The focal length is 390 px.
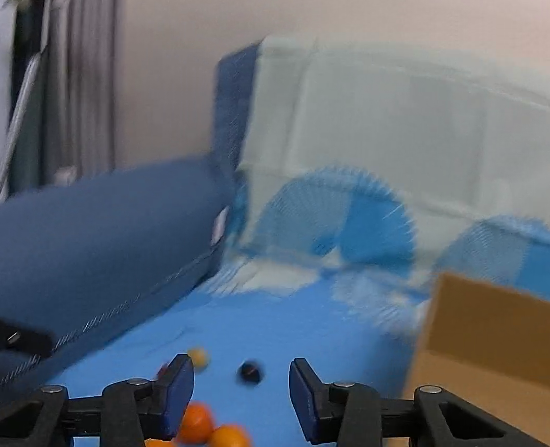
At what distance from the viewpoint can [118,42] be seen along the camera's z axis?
93.7 centimetres

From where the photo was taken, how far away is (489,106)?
531 millimetres

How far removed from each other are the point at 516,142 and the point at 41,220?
0.659 meters

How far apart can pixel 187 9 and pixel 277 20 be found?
251mm

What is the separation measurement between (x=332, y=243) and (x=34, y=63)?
0.676m

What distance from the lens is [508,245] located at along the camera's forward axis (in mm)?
526

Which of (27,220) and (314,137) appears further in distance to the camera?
(314,137)

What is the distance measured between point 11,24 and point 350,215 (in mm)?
904

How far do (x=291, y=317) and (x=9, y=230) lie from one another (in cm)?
37.0

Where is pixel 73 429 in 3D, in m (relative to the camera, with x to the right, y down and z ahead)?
(-0.048, 0.048, 0.075)

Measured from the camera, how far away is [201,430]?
29.3 centimetres

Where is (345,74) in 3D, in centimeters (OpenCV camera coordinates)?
(12.0, -24.9, 61.2)

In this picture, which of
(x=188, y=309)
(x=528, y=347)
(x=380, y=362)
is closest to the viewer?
(x=528, y=347)

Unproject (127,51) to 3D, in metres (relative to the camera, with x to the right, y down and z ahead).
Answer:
(-0.398, -0.495, 0.965)

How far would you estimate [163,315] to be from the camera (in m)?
0.501

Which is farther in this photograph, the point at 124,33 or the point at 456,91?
the point at 124,33

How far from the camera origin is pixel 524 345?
355mm

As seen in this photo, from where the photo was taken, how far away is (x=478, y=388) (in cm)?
35.6

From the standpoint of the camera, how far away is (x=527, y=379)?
1.178 feet

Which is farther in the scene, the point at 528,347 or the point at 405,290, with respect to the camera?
the point at 405,290

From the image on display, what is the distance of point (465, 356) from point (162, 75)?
0.924 m

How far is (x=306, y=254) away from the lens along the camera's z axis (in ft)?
2.144

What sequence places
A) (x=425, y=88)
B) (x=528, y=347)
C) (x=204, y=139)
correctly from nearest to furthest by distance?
(x=528, y=347) < (x=425, y=88) < (x=204, y=139)
